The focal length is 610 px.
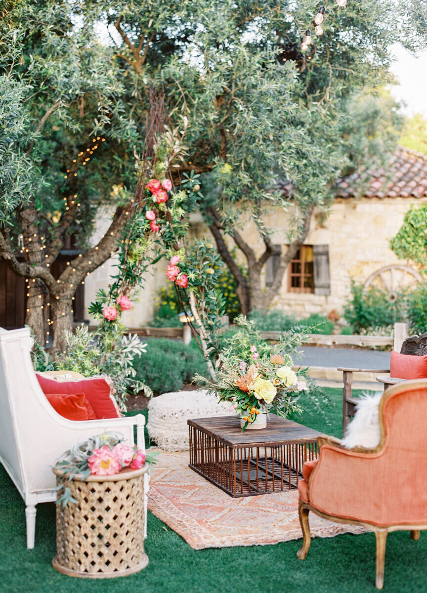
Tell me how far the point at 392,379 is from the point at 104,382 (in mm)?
2519

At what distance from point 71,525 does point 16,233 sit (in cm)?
532

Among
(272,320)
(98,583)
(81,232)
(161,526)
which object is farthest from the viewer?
(272,320)

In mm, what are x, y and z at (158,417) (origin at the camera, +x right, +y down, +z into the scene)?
(-494, 1093, 5512)

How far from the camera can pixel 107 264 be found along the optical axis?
12102mm

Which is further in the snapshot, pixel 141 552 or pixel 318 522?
pixel 318 522

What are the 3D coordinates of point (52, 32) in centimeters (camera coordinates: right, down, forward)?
(-153, -250, 577)

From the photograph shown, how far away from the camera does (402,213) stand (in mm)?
12656

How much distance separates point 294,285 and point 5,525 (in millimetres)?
10872

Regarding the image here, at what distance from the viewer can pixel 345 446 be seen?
2.98 metres

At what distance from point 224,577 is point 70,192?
582 cm

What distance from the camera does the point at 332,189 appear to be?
41.9 feet

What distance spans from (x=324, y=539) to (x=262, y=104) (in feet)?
13.8

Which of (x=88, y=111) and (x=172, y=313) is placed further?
(x=172, y=313)

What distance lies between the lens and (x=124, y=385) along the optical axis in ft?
19.7

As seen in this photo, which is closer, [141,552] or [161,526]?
[141,552]

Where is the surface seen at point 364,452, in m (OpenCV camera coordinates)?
(0.72, 0.75, 2.92)

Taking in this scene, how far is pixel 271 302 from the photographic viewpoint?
13773 millimetres

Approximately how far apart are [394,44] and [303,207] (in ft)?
6.54

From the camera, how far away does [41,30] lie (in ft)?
19.0

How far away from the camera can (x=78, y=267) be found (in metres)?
6.98

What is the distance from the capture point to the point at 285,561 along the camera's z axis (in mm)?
3248

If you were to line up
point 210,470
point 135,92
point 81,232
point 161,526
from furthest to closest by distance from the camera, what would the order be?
point 81,232, point 135,92, point 210,470, point 161,526
